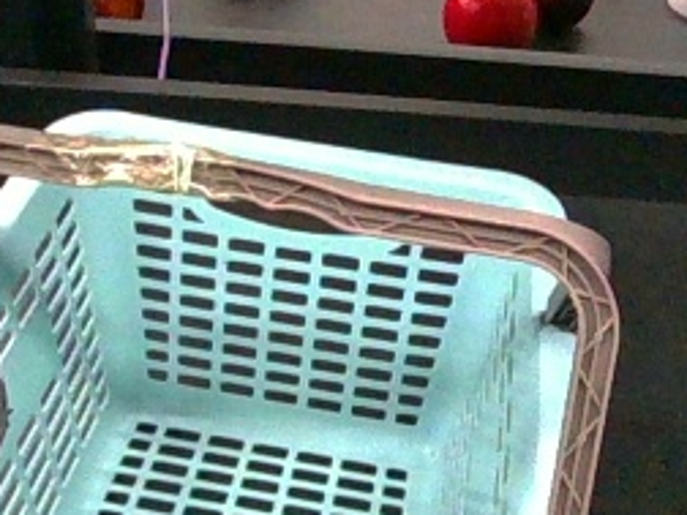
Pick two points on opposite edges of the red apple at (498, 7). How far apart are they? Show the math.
Real span ≈ 9.1 cm
Edges: (446, 4), (536, 10)
Apparent span = √((536 − 446)² + (10 − 4)²) = 90 px
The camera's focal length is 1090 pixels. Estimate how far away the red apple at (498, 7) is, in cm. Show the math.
Depth = focal length × real span / apparent span = 1090 × 9.1 / 90 = 110.2 cm
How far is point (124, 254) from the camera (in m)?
0.640
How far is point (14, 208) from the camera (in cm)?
55.1
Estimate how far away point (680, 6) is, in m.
1.260
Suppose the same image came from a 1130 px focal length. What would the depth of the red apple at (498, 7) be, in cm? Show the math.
Depth = focal length × real span / apparent span = 1130 × 9.1 / 90 = 114.3 cm
